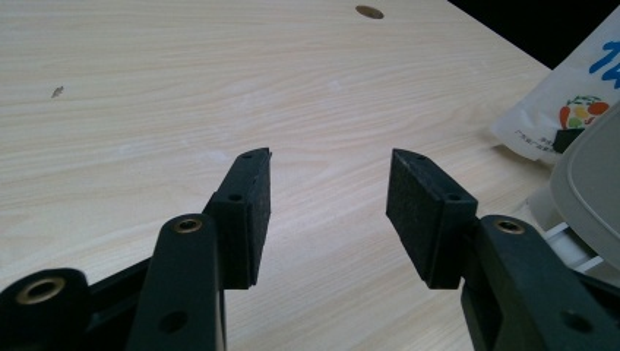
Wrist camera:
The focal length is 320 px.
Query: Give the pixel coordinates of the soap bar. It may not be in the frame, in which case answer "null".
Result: null
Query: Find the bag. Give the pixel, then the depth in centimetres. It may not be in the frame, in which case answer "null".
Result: (562, 103), 28.4 centimetres
